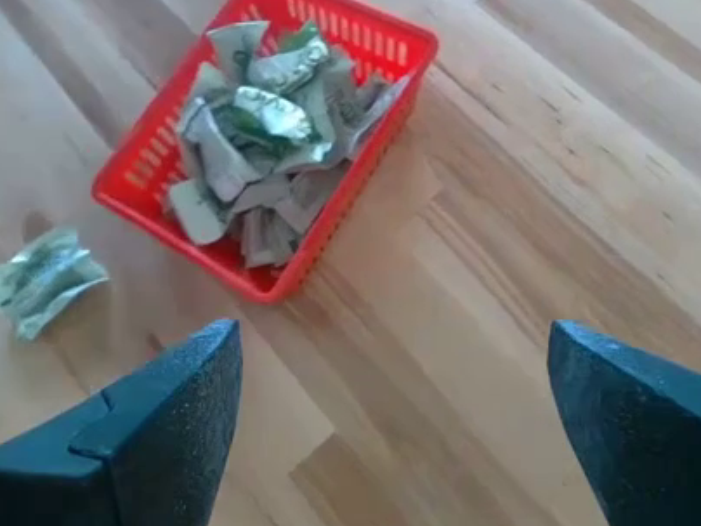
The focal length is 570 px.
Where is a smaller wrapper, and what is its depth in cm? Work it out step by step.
Location: (33, 285)
Edge pixels: (0, 311), (82, 247)
Span in pixels = √((82 - 0)² + (311 - 247)²) = 104 px
Physical span ≈ 5.9 cm
Depth = focal length × physical span / span in pixels = 570 × 5.9 / 104 = 32.3 cm
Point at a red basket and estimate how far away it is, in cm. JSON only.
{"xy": [393, 46], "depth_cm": 29.0}
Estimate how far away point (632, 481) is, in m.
0.081
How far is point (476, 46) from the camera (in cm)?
33.4
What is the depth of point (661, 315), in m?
0.276
